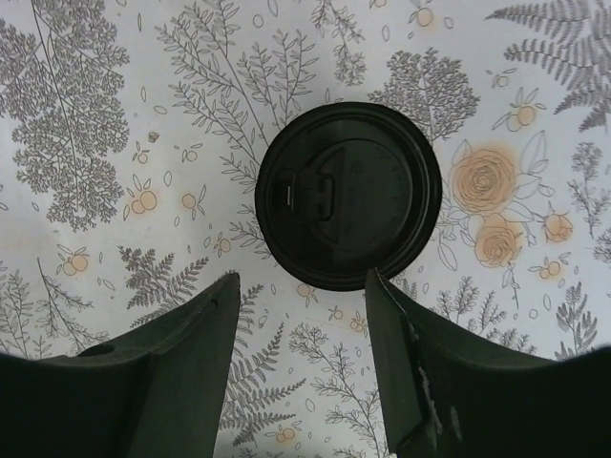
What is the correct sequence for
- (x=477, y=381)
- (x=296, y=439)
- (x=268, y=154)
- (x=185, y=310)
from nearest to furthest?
(x=477, y=381), (x=185, y=310), (x=268, y=154), (x=296, y=439)

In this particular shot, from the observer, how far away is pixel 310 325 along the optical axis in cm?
24.1

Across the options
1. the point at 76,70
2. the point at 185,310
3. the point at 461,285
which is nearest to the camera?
the point at 185,310

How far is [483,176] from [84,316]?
0.861 feet

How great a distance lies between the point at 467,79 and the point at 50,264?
272 millimetres

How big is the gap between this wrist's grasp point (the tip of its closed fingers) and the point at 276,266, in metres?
0.085

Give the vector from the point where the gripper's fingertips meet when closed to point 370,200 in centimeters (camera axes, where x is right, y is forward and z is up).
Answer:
(3.5, 4.5, 3.6)

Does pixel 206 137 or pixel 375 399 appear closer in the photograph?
pixel 206 137

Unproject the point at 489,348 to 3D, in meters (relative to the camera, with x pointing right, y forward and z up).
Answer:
(0.038, 0.076, -0.024)

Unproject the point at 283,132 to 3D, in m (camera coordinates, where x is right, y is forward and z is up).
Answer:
(-0.011, 0.183, 0.049)

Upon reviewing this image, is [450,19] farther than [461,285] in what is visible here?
No

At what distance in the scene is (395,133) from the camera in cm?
18.3

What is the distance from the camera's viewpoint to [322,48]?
20.6 centimetres

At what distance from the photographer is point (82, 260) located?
229mm

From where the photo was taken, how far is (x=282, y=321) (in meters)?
0.240

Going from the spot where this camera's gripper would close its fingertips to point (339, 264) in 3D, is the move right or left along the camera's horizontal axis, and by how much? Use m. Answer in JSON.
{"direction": "right", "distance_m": 0.019}

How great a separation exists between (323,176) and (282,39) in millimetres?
82

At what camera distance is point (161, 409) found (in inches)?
2.80

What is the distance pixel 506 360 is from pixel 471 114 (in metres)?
0.185

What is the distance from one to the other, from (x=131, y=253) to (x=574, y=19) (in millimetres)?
288

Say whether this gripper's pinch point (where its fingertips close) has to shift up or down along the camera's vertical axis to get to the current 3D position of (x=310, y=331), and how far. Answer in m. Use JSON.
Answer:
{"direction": "down", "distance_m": 0.044}

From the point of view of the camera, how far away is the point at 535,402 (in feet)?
0.148

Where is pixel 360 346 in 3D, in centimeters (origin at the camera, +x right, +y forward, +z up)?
(3.6, 24.5, -7.4)

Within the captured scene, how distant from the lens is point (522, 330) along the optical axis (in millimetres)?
245

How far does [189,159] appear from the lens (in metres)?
0.217

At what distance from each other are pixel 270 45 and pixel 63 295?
19.7 centimetres

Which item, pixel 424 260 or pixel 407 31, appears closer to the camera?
pixel 407 31
